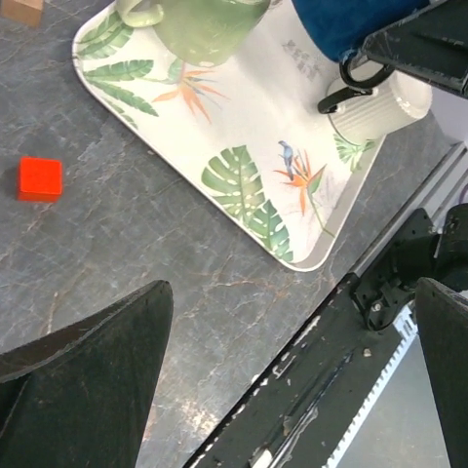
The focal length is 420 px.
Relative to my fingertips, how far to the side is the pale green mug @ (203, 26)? 7.8 cm to the left
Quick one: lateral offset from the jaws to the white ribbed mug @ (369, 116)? 8.7 cm to the right
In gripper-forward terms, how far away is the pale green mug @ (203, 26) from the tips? 29.2 cm
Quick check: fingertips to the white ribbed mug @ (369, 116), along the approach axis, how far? 33.4 cm
